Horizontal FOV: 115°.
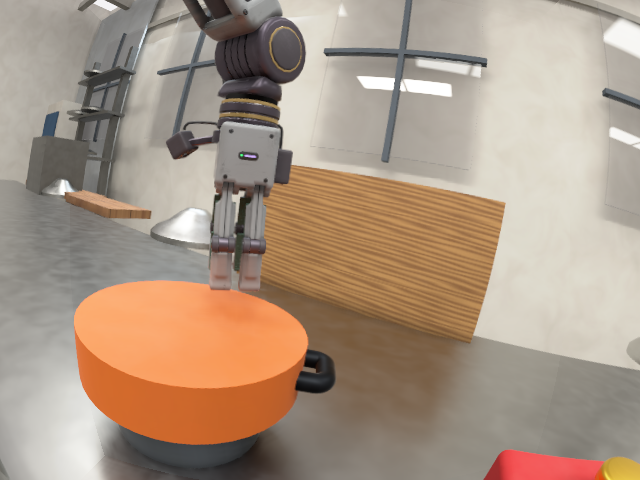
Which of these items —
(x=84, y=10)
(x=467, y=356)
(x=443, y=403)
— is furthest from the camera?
(x=84, y=10)

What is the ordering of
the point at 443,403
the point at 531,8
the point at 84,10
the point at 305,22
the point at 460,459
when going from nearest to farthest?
1. the point at 460,459
2. the point at 443,403
3. the point at 531,8
4. the point at 305,22
5. the point at 84,10

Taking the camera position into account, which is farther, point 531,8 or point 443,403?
point 531,8

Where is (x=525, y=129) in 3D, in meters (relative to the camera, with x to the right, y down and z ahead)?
(1.714, -0.922, 2.165)

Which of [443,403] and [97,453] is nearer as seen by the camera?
[97,453]

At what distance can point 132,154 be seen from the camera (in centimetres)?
413.1

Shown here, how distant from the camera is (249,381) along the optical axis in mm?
211

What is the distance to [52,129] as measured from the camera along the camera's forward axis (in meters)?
3.950

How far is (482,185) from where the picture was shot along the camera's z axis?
2.349 metres

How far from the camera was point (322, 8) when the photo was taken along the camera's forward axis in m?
2.846

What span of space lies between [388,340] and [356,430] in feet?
1.082

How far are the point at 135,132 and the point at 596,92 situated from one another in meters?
5.729

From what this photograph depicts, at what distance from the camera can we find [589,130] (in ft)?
6.278

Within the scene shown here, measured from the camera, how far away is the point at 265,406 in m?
0.224

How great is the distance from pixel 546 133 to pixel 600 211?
805mm

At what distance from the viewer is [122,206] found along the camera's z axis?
5.330ft

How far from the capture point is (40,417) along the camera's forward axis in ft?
0.667

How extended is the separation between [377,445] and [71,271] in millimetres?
756

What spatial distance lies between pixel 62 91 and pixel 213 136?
24.644 ft

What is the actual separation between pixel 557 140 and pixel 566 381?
94.67 inches

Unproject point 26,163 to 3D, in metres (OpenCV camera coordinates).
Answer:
(-5.928, -1.545, 4.366)

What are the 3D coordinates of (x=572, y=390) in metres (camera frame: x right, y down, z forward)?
(0.521, 0.311, 0.460)

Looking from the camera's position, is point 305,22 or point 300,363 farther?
point 305,22
